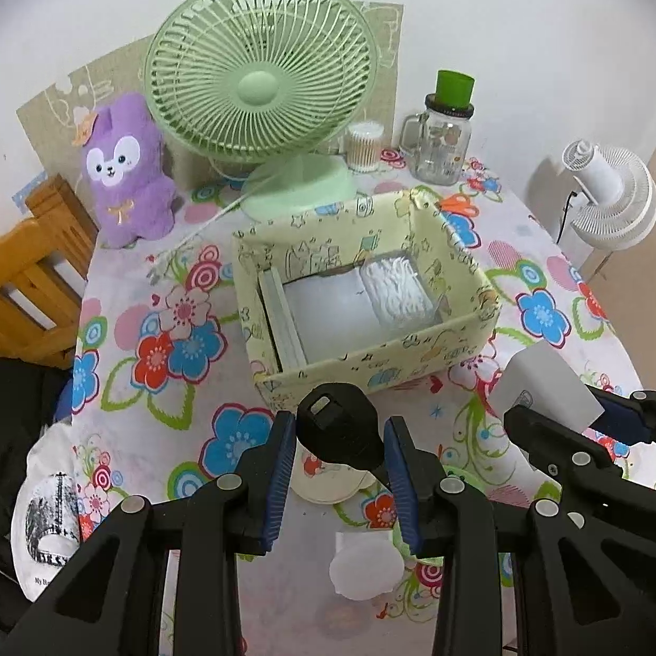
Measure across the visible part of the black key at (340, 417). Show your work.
Real span ≈ 3.2 cm
Opposite edges: (340, 382), (340, 463)
Span in pixels = 463 − 382 = 81 px
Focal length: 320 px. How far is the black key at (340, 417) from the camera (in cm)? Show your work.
Depth = focal length × real span / span in pixels = 320 × 3.2 / 81 = 12.6 cm
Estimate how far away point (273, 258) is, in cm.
30.6
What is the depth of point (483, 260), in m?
0.38
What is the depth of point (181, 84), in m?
0.19
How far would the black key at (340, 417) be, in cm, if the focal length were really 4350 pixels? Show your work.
Depth = focal length × real span / span in pixels = 4350 × 3.2 / 81 = 171.9 cm
